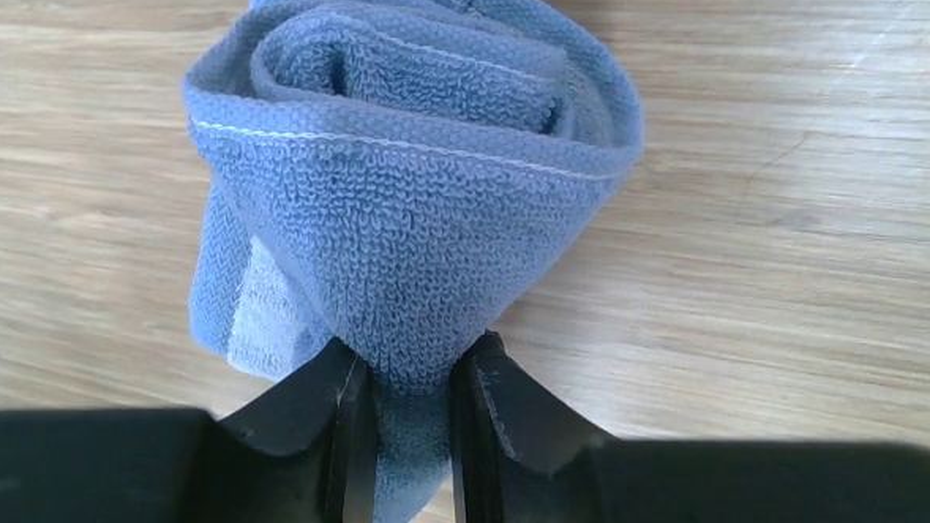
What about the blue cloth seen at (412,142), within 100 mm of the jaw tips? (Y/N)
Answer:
Y
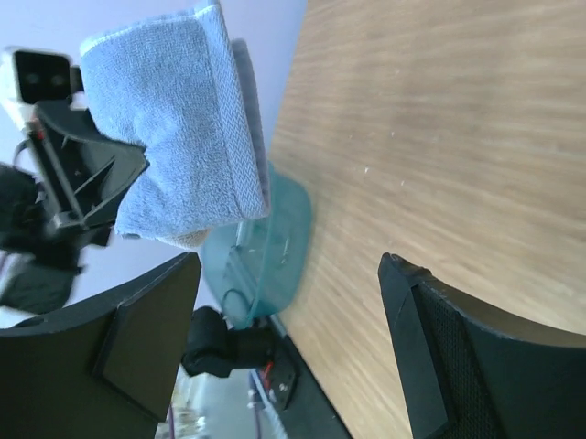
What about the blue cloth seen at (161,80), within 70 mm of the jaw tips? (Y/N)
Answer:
N
